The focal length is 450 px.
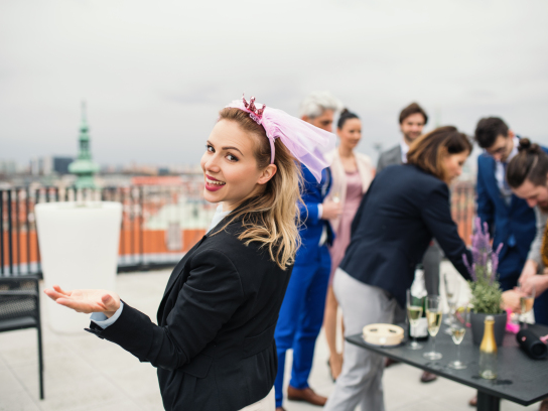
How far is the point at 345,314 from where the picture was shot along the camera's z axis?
2.23 meters

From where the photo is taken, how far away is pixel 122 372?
3.22m

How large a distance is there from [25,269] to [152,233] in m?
1.96

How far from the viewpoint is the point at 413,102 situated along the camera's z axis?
3.70 metres

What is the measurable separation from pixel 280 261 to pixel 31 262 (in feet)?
20.5

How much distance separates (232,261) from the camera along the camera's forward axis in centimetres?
101

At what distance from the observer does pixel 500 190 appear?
10.6 ft

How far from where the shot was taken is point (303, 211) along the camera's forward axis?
2.38 meters

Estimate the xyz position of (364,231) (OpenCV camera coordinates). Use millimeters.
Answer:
(447, 127, 2217)

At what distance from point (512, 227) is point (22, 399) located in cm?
342

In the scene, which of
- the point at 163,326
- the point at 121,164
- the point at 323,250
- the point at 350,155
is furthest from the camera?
the point at 121,164

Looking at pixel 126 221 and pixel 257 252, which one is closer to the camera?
pixel 257 252

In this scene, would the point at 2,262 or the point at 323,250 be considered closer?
the point at 323,250

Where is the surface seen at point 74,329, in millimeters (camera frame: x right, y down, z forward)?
(-1741, 1084, 3885)

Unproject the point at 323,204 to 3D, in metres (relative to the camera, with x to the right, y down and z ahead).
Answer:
(0.29, 0.00, 2.62)

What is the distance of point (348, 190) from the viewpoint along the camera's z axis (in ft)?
10.6

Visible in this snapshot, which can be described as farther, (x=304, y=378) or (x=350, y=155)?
(x=350, y=155)

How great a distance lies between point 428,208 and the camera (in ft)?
6.73

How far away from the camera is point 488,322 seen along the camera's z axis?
1.59 meters

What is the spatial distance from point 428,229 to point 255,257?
51.1 inches

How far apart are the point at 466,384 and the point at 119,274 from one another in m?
5.73

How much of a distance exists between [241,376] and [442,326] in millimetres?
1366

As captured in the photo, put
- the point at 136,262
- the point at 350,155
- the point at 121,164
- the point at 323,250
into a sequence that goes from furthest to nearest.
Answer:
1. the point at 121,164
2. the point at 136,262
3. the point at 350,155
4. the point at 323,250
